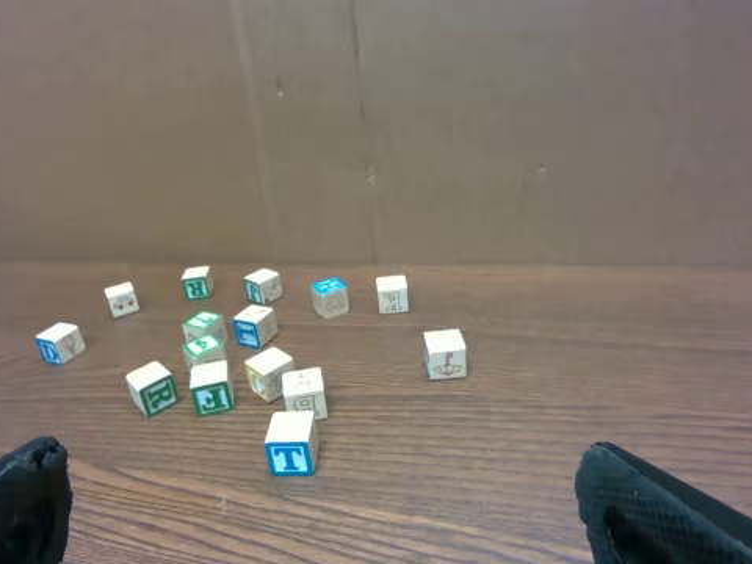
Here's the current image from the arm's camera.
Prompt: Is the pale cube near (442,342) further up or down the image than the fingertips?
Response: up

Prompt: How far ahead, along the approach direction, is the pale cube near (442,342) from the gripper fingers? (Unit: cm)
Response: ~28.2 centimeters

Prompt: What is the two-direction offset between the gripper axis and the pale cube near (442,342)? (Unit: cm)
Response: 8.5 centimeters right; 14.5 centimeters down

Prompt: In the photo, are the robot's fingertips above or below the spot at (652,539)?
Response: above

